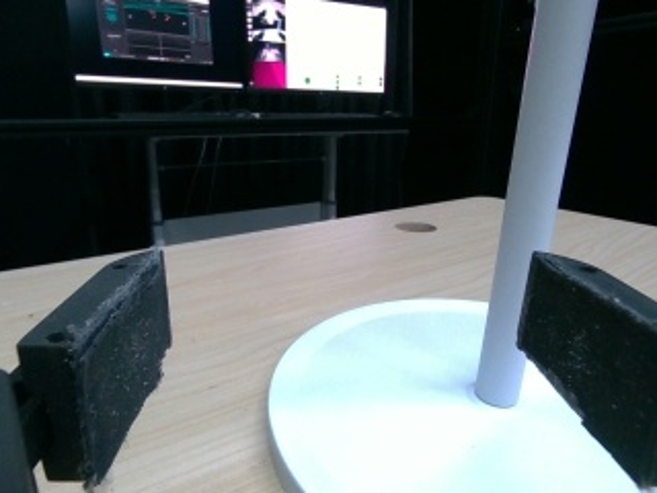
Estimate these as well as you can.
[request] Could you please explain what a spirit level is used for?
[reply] A spirit level is used to check whether a surface is perfectly horizontal or vertical.
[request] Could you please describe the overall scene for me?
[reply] Two dark gripper jaws reach in from either side above a light wood-look table, where a pale pole rises from a round base. Behind the table, the area is mostly dark, with lit screens near the top and a grey frame below them.
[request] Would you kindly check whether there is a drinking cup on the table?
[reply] No, there isn't one.
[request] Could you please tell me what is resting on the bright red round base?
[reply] The round base is actually white rather than red, and an upright pole rises from it.
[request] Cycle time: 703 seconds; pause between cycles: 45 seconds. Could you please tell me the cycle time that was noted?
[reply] 703 seconds
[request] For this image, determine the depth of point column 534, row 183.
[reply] 179 mm
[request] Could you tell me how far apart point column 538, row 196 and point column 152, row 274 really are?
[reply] 153 mm
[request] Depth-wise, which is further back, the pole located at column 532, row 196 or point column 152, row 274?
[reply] The pole located at column 532, row 196
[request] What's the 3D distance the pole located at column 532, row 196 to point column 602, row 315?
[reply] 110 mm
